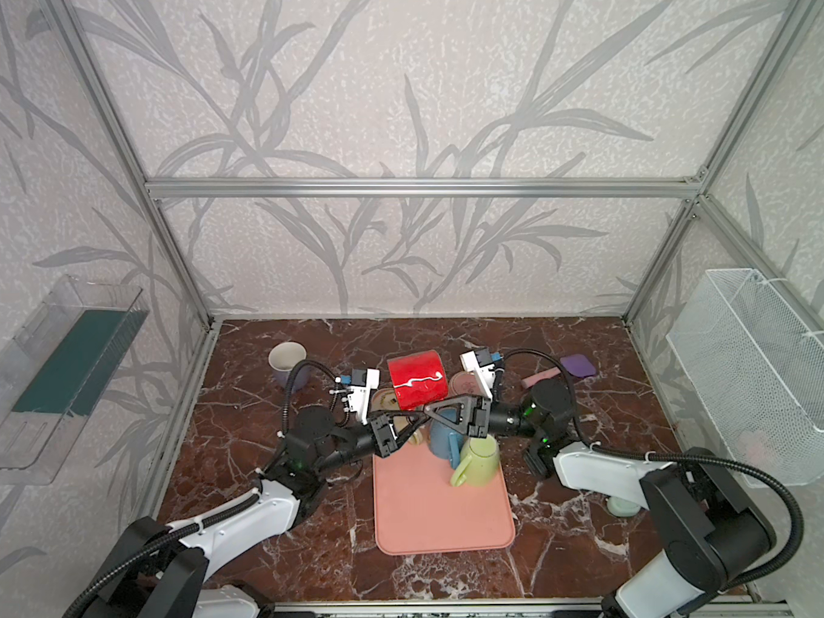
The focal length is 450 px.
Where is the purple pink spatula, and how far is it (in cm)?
(578, 364), 113.7 cm
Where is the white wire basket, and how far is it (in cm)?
(801, 424), 61.5 cm
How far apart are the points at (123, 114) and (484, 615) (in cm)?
114.9
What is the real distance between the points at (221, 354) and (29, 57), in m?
0.665
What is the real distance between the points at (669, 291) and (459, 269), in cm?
53.0
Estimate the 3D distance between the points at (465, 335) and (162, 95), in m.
0.842
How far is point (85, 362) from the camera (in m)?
0.659
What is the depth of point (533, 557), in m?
0.840
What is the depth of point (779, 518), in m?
0.804
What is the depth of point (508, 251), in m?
1.128
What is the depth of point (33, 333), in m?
0.697
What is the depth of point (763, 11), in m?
0.749
